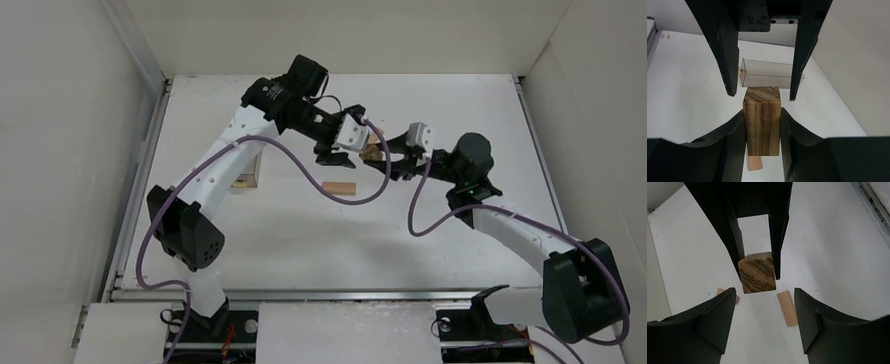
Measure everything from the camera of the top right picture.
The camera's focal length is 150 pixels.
What depth would a depth sensor at the camera report for the point at <701, 14>? [m] Digits only.
Answer: 0.116
What's the depth to the block seen at <761, 121>? [m] Digits only.
Answer: 0.124
Out of the point at <851, 38> and the point at <792, 127>, which one is the farther away?
Answer: point at <851, 38>
Is it more than 1.1 meters from the camera to the point at <650, 63>?
Answer: No
